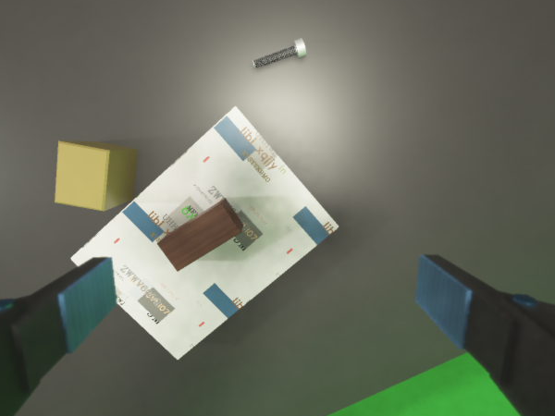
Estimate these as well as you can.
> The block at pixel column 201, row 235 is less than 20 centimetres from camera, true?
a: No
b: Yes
a
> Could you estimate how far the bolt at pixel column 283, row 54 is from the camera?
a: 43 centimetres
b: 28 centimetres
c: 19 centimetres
b
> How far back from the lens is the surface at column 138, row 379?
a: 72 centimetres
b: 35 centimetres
b
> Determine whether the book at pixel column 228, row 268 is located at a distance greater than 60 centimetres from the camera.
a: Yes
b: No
b
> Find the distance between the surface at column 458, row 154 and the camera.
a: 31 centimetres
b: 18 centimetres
a
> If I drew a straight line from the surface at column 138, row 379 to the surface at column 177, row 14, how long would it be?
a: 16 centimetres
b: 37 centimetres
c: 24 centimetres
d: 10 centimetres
b
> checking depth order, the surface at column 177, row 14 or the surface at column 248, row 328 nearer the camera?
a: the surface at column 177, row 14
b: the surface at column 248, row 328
a
